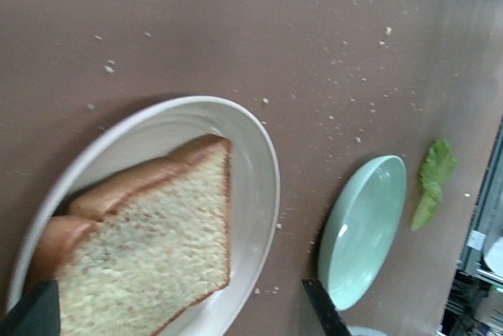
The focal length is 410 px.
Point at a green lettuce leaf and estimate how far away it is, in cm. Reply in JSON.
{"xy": [435, 182], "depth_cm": 72.5}
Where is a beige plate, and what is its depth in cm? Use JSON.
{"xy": [261, 182], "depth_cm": 30.9}
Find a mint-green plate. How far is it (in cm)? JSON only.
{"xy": [363, 230], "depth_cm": 53.3}
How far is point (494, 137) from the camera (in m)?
1.177
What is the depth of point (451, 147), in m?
0.811
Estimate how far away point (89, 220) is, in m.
0.200
